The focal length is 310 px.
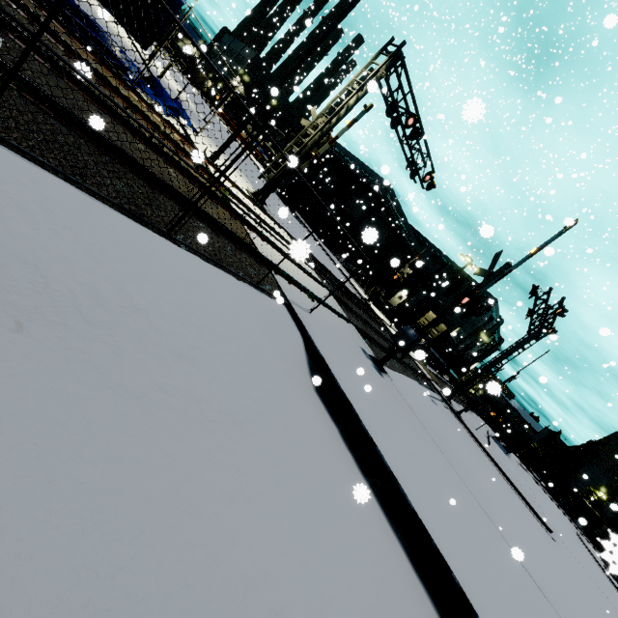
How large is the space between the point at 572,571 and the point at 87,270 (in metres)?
23.9

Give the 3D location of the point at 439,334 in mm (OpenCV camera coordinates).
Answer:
(13285, 2598, 31375)

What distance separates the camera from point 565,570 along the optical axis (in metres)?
13.9

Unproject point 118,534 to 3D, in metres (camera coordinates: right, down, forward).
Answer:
(-1.19, 1.41, 1.93)

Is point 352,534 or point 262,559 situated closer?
point 262,559

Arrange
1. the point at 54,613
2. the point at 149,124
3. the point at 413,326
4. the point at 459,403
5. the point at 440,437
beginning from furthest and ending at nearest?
the point at 459,403 > the point at 440,437 > the point at 413,326 > the point at 149,124 > the point at 54,613

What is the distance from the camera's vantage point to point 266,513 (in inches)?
118

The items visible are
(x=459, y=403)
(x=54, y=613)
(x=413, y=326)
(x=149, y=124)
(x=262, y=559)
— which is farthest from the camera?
(x=459, y=403)

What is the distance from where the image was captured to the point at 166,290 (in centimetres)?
372

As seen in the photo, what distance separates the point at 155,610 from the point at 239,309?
3.64 meters

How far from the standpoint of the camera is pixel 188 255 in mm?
4836

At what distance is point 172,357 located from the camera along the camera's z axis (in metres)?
3.24

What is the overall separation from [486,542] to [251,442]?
6060mm

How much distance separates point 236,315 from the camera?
15.7 ft

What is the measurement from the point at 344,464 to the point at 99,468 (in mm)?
3661

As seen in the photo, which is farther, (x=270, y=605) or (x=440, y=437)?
(x=440, y=437)

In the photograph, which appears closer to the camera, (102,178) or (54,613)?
(54,613)

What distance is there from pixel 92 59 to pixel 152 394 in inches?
403

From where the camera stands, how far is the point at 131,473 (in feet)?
7.39

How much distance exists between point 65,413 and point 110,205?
2.85 m

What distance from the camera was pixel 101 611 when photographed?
1.66m

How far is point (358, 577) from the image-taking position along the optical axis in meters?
3.38

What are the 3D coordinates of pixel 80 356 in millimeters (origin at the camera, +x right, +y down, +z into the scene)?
(-1901, 398, 2572)
